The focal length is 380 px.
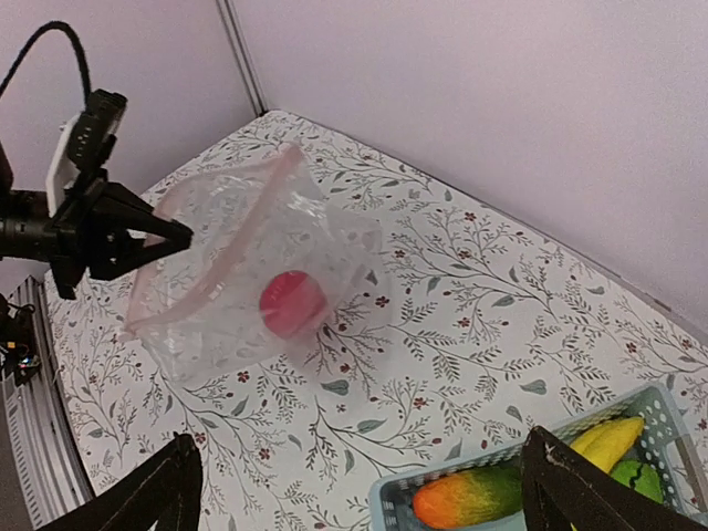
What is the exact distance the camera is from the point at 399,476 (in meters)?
0.268

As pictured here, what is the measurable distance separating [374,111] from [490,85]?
25.5cm

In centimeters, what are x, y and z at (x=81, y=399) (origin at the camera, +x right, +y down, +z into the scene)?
(-42.1, 21.1, 44.7)

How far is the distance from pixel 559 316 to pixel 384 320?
0.725 feet

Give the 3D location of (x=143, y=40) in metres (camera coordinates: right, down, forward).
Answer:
(-0.457, -0.480, 0.626)

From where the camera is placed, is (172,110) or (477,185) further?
(172,110)

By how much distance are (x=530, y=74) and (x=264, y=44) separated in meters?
0.608

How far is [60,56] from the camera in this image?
51.3 cm

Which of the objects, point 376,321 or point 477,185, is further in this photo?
point 477,185

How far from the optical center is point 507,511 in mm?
260

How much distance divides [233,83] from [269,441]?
82.7 cm

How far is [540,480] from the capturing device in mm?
79

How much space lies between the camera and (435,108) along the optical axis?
52.9 cm

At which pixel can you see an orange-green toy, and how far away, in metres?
(475, 496), 0.263 metres

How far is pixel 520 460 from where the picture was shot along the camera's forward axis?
0.975 feet

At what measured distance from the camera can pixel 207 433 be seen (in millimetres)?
399

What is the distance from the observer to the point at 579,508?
60 mm
